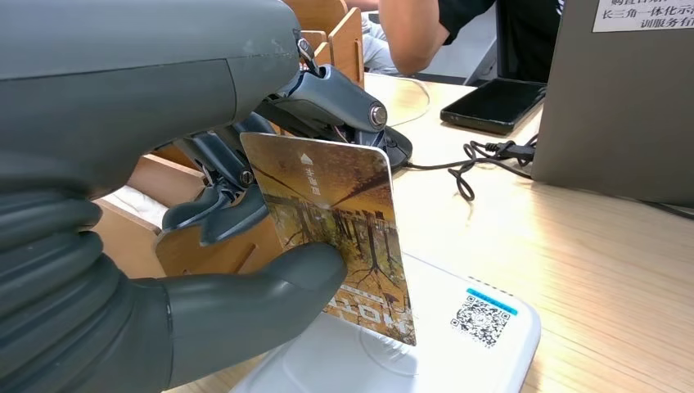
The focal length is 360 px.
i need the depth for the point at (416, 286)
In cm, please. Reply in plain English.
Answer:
The range from the camera to the point at (416, 286) is 17.0 cm.
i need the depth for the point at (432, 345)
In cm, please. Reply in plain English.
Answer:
The range from the camera to the point at (432, 345) is 14.5 cm.
